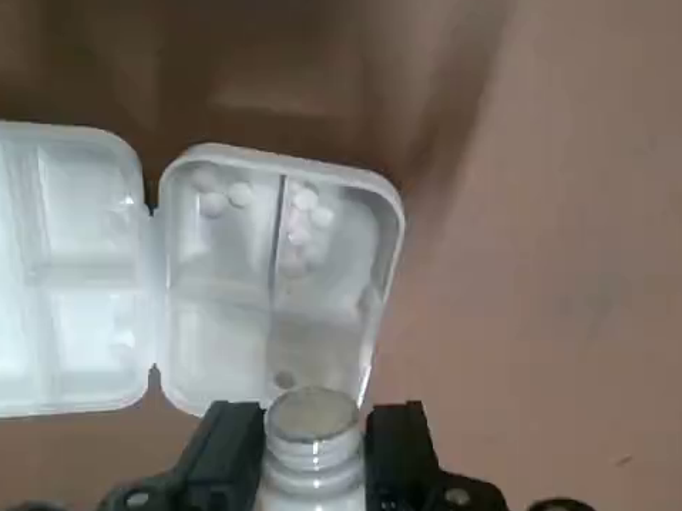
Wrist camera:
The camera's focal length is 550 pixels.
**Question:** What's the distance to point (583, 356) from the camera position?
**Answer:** Approximately 23.6 centimeters.

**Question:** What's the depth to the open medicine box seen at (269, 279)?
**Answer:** I'd estimate 18.3 centimeters.

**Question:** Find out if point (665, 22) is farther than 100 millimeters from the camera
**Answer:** Yes.

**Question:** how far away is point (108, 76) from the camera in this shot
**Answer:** Looks like 16.0 centimeters.

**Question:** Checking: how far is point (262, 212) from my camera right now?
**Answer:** Looks like 17.1 centimeters.

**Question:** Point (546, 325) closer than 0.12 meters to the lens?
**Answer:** No.

